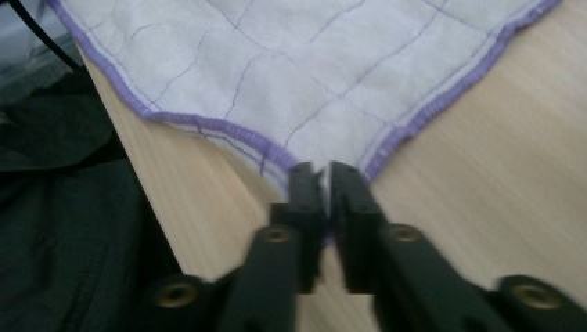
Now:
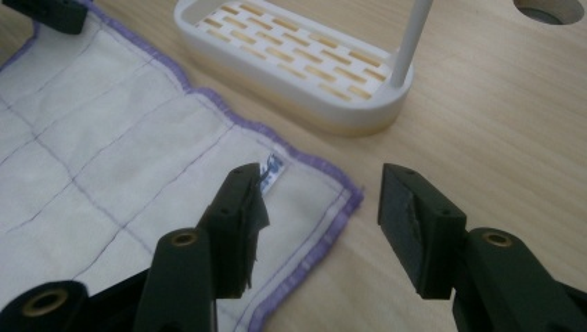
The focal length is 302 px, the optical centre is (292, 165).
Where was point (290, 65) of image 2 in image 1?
out of view
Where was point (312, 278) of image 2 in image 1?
[539, 25]
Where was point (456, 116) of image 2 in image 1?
out of view
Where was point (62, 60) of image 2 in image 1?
out of view
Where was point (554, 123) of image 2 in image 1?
out of view
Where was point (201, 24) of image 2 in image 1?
out of view
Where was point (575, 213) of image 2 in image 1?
out of view
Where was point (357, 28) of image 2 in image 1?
out of view
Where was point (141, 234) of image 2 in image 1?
out of view
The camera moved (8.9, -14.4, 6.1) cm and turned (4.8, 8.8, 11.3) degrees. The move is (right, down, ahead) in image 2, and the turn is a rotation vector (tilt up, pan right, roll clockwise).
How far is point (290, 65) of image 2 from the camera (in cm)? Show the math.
In image 1: out of view, so can't triangulate
Depth by eye: about 19.2 cm
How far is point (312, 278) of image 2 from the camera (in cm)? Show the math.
In image 1: (539, 25)
Lens distortion: small
With the camera's turn undone = (539, 25) rotated by (-4.8, -8.8, -11.3) degrees = (438, 31)
Disparity in y = 31 - 278 = -247 px
Pixels from centre = 31 - 165 = -134 px
Depth = (focal length * move down - pixels from centre * move ahead) / disparity = (302 * (-14.4) - (-134) * 6.1) / (-247) = (-4348.8 - (-817.4)) / (-247) = -3531.4 / (-247) = 14.3 cm
